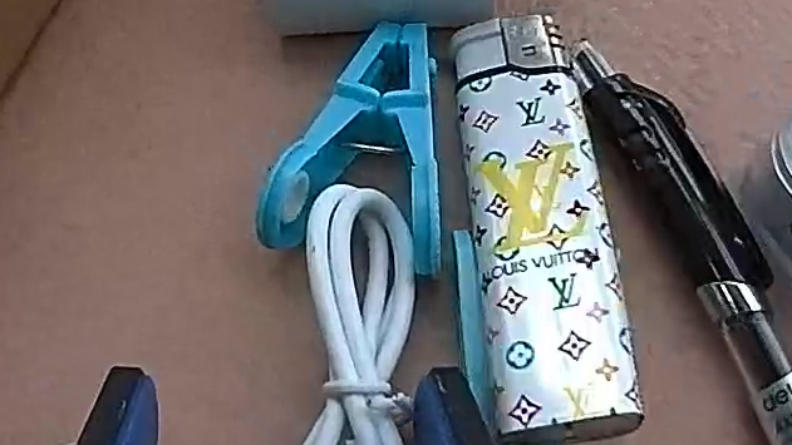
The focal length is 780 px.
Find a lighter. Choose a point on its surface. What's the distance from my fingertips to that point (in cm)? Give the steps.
Where the fingertips would meet: at (289, 400), depth ≈ 12.9 cm
Lighter: at (561, 339), depth ≈ 11.0 cm
Ahead = object depth - fingertip depth = 11.0 - 12.9 = -1.9 cm
Right of the fingertips ≈ 4.1 cm
Down from the fingertips ≈ -1.4 cm
Straight-line distance = sqrt(ahead^2 + right^2 + down^2) = sqrt((-1.9)^2 + 4.1^2 + (-1.4)^2) = 4.7 cm
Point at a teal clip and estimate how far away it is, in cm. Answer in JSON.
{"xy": [379, 107], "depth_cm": 14.1}
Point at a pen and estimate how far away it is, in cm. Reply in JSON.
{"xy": [701, 214], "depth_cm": 12.4}
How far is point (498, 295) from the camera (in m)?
0.118
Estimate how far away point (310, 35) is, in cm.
16.6
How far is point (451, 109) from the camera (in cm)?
15.1
